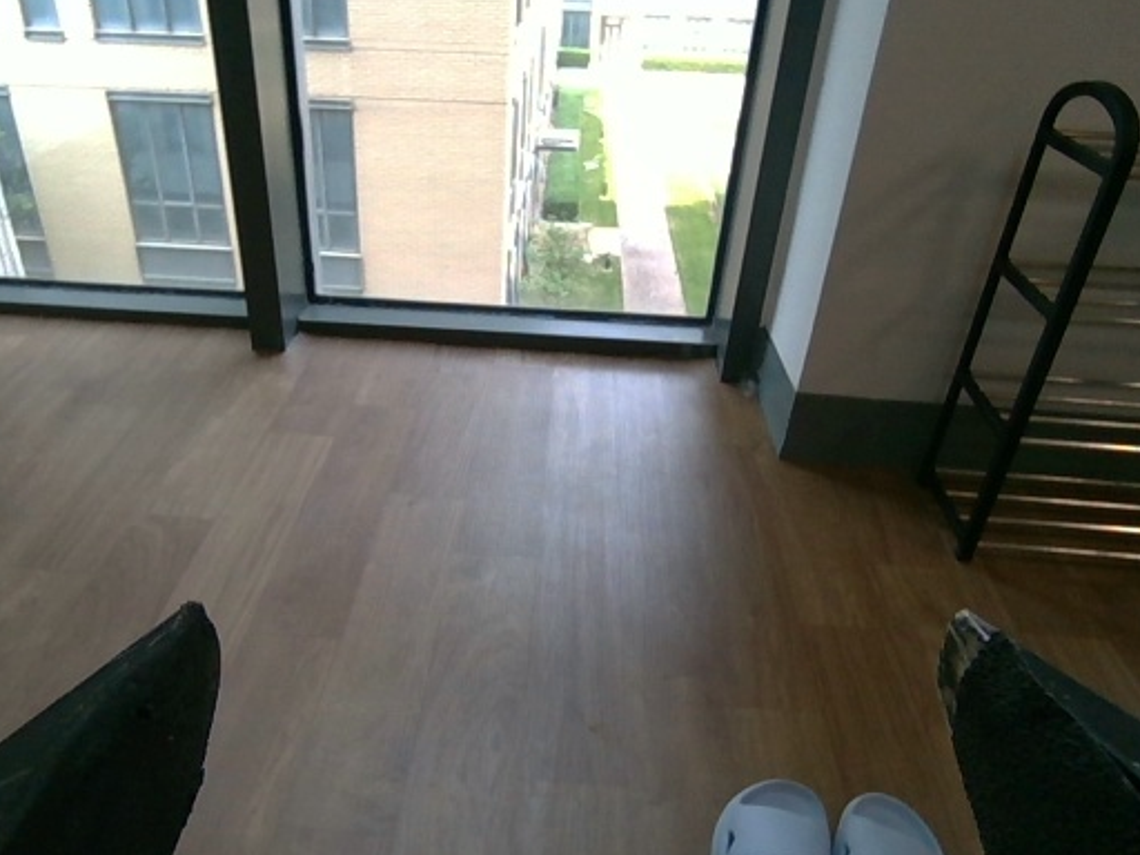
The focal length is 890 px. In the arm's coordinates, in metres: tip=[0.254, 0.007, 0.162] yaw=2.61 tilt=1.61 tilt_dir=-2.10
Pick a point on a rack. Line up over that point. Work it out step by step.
Rack: at (1094, 448)
Spot straight below the gripper: (570, 637)
Gap right in the image ≈ 0.058 m
Gap up in the image ≈ 0.008 m
Image right, in the arm's axes = (cos(yaw), sin(yaw)) = (cos(2.61), sin(2.61)) = (-0.862, 0.507)
Image up, in the arm's axes = (-sin(yaw), cos(yaw)) = (-0.507, -0.862)
Move = gap right * image right + gap up * image up = 0.058 * (-0.862, 0.507) + 0.008 * (-0.507, -0.862) = (-0.054, 0.023) m
Target = tip + move = (0.254, 0.007) + (-0.054, 0.023) = (0.200, 0.030) m
Length of the move = sqrt((-0.054)^2 + 0.023^2) = 0.059 m
Lined up already (within 0.02 m)? 0.059 >= 0.02, so no
